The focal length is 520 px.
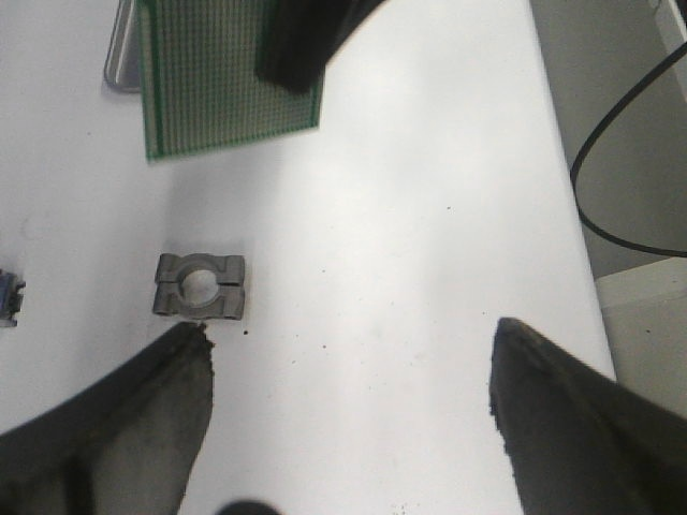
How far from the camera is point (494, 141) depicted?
14.46 inches

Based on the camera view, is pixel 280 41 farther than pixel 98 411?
Yes

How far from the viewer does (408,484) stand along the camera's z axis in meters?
0.28

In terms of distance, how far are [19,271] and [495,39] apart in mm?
371

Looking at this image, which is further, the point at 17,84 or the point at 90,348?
the point at 17,84

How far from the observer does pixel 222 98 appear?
18.6cm

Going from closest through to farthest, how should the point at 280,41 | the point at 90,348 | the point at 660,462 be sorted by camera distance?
the point at 660,462
the point at 280,41
the point at 90,348

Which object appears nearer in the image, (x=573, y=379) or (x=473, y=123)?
(x=573, y=379)

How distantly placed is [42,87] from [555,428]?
16.87 inches

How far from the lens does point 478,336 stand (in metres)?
0.31

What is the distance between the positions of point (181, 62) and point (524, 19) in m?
0.33

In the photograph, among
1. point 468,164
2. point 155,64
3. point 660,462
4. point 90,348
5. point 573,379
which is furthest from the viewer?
point 468,164

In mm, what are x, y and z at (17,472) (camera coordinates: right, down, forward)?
(-38, 28, 61)

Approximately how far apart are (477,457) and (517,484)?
200mm

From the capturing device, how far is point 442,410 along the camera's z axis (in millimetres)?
296

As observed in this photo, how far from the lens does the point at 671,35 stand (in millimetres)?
404

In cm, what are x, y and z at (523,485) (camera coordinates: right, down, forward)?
(3.4, 4.8, 10.1)

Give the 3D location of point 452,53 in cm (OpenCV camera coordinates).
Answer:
(8.2, -13.7, 40.1)

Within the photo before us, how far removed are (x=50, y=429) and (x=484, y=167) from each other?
0.33 metres

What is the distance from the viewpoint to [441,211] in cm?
34.6

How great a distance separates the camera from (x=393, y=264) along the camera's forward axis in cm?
33.2

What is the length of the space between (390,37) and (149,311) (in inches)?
10.51

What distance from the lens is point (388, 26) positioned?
414mm
